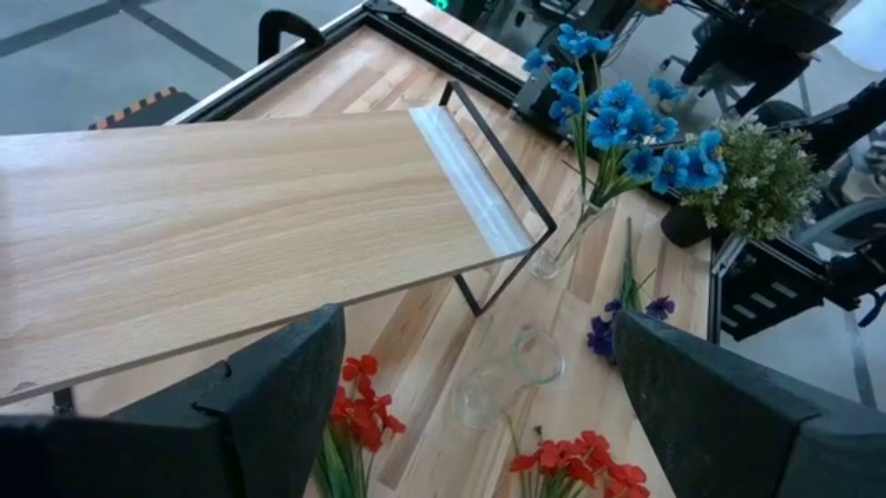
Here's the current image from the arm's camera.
Q1. How far does the vase located at (530, 365) sit from the gripper fingertips? A rough figure will do. Answer in a sentence.
A1. Measured from the fingertips, the vase located at (530, 365) is 11 inches away.

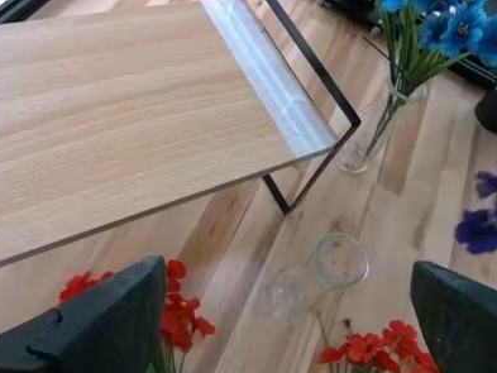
Q2. How far does the vase located at (307, 280) sit from the gripper fingertips? A rough figure will do. Answer in a sentence.
A2. Measured from the fingertips, the vase located at (307, 280) is 14 inches away.

